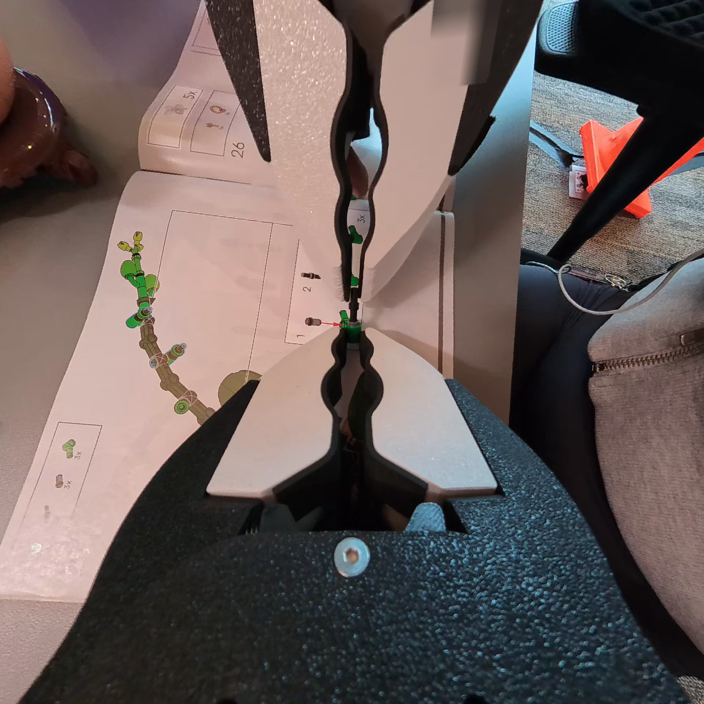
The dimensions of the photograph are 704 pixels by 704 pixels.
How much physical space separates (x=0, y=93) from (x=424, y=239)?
19.4 cm

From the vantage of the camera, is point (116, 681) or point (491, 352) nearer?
point (116, 681)

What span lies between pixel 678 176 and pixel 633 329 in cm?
163.6

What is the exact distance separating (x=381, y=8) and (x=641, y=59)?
0.27 meters

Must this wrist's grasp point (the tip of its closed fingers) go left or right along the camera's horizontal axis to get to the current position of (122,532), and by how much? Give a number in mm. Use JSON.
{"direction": "left", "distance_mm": 45}

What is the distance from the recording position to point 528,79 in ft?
0.69

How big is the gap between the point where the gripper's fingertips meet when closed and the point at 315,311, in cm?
2.3

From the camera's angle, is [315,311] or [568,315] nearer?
[315,311]

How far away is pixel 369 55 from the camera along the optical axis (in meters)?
0.10

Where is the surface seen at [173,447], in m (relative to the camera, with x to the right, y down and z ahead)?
(-0.077, 0.041, 0.127)

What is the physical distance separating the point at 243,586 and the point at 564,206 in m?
1.42

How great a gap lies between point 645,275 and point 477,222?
4.213 ft

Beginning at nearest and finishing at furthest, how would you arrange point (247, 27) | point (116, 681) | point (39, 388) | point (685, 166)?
point (116, 681), point (247, 27), point (39, 388), point (685, 166)

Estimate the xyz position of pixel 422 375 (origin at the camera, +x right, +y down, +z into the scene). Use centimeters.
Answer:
(2.3, 0.8, 9.7)

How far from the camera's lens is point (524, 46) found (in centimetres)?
8.1

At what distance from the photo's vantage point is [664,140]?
286 millimetres

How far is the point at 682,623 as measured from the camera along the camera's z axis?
165 millimetres

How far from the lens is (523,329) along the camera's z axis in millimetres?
294

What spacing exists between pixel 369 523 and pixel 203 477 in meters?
0.08

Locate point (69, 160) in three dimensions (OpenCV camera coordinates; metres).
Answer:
(-0.138, -0.094, 0.144)

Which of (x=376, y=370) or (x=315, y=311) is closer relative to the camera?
(x=376, y=370)

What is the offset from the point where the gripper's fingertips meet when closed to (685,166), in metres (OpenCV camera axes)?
(1.276, -0.701, 0.984)

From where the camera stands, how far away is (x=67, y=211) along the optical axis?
0.503ft

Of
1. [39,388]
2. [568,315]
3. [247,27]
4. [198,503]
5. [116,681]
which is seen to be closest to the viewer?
[116,681]

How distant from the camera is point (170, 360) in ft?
0.45

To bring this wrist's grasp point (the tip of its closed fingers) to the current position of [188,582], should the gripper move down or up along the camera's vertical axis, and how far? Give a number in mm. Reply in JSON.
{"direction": "down", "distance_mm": 46}

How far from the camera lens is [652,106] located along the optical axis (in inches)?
9.65
